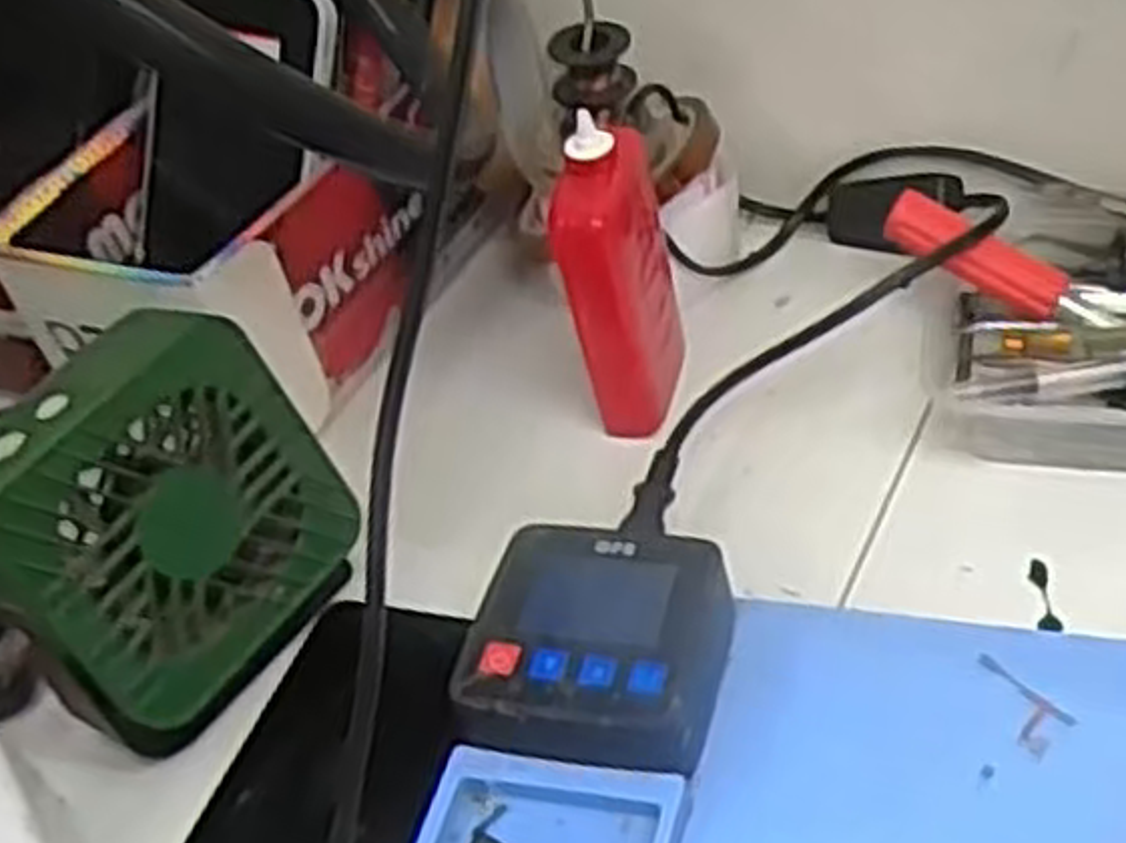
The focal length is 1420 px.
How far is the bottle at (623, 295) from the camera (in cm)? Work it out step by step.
Edges: (579, 111), (648, 438)
Actual span ≈ 11.5 cm
Span in pixels = √((648 − 579)² + (438 − 111)²) = 334 px
Depth = focal length × actual span ÷ span in pixels = 1420 × 11.5 ÷ 334 = 48.9 cm
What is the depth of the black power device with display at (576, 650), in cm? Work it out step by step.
Edges: (461, 652), (730, 650)
Actual span ≈ 7.9 cm
Span in pixels = √((730 − 461)² + (652 − 650)²) = 269 px
Depth = focal length × actual span ÷ span in pixels = 1420 × 7.9 ÷ 269 = 41.7 cm
